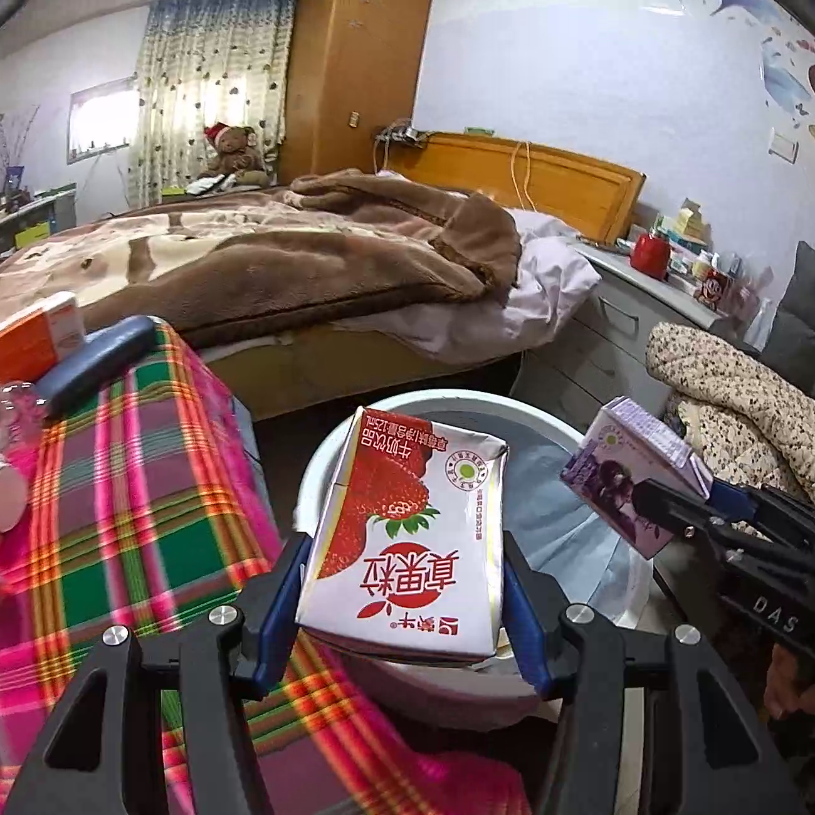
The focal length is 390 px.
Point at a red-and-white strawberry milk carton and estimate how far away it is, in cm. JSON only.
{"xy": [402, 578], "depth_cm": 9.1}
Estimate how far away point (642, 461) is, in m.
0.157
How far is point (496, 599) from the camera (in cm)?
9.0
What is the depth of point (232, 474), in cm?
25.6
